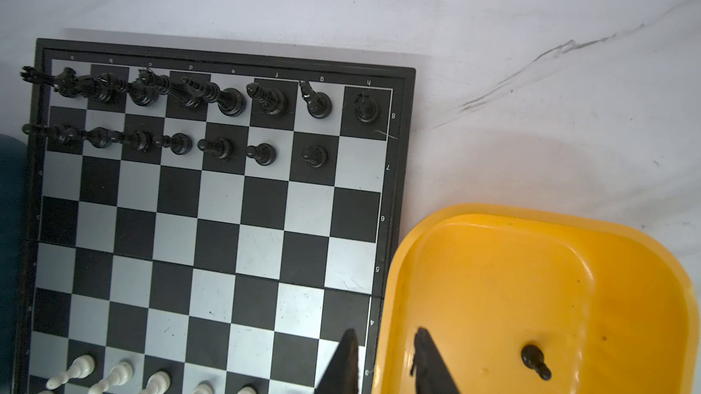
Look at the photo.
1. Which side of the tiny black plastic pawn located at (531, 355) is its near side to the gripper, left or right, as the camera sees it?
1) right 2) left
2
2. If the small black plastic pawn located at (261, 153) tows the tiny black plastic pawn located at (531, 355) behind it, which way is the pair heading in the image, right or left?
1) right 2) left
2
3. If this image were a map with north pointing up, which of the tiny black plastic pawn located at (531, 355) or the small black plastic pawn located at (261, 153) would lie further north?
1) the small black plastic pawn 2) the tiny black plastic pawn
1
